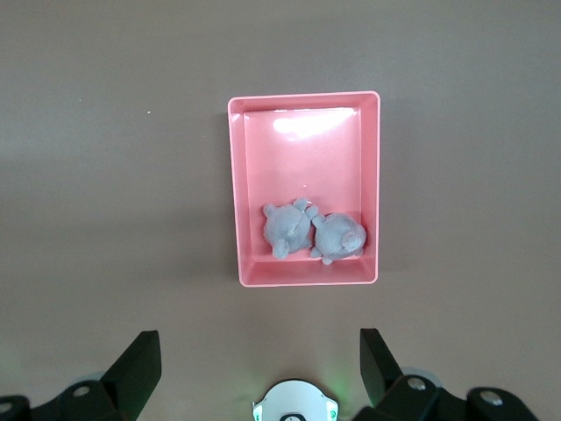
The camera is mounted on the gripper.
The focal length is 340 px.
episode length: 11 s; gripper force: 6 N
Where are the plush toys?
The two grey plush toys are in the pink tray.
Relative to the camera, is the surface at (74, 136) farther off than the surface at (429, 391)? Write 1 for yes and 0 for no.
1
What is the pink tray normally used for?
Holding or sorting small items
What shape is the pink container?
It is rectangular with rounded corners.
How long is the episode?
11 s
